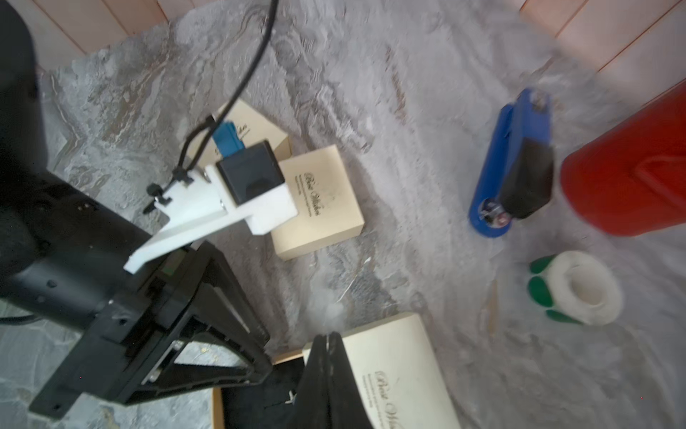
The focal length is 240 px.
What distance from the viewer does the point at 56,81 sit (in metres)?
0.326

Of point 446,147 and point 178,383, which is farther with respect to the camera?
point 446,147

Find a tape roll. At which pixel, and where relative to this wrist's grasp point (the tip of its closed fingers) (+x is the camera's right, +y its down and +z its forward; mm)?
[579, 289], offset (205, 9, 102)

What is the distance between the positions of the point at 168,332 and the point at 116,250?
1.82 inches

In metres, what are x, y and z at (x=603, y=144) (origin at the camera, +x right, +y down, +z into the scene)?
(0.242, -0.055, 0.211)

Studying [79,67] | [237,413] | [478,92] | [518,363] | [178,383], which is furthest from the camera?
[79,67]

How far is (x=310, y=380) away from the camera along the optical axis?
0.070m

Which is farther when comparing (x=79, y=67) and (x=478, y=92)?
(x=79, y=67)

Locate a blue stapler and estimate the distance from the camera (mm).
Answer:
(512, 163), 209 mm

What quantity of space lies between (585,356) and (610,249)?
0.101 metres

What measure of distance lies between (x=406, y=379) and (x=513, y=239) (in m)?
0.168

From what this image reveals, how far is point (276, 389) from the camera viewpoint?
181 mm

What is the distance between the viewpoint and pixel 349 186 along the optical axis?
0.219m

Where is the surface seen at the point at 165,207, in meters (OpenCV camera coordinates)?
(-0.095, -0.002, 0.140)

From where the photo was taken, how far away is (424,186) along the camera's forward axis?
0.257 meters

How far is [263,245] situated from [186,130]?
6.72 inches

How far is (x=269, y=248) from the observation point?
0.239 metres

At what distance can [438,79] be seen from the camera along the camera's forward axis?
30.8cm

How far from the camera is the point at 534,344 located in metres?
0.204
